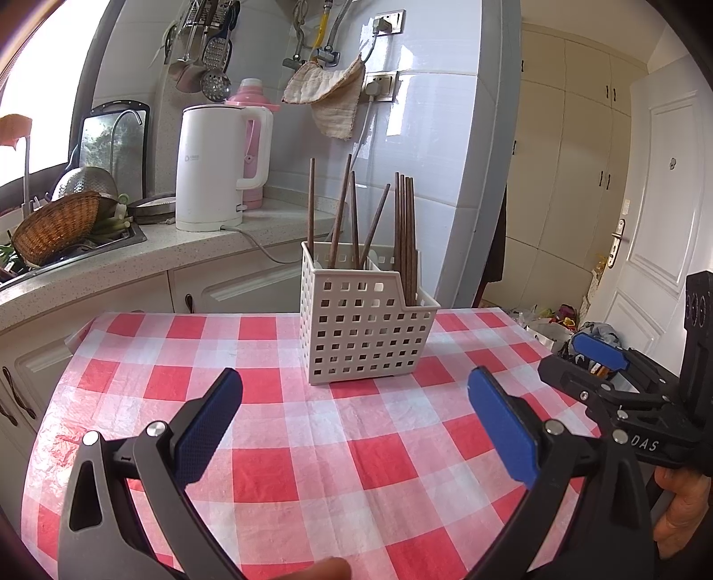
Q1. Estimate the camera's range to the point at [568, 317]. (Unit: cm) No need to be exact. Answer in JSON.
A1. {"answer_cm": 167}

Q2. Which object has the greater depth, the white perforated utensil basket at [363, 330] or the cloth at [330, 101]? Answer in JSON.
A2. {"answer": "cloth"}

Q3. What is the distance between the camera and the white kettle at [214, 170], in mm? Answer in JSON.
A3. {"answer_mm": 432}

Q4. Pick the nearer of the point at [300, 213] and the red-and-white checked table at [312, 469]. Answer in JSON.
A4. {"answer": "red-and-white checked table at [312, 469]"}

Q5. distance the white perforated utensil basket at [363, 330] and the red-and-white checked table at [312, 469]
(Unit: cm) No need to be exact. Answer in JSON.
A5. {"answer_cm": 15}

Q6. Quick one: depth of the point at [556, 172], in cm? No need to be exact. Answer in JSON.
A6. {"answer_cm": 159}

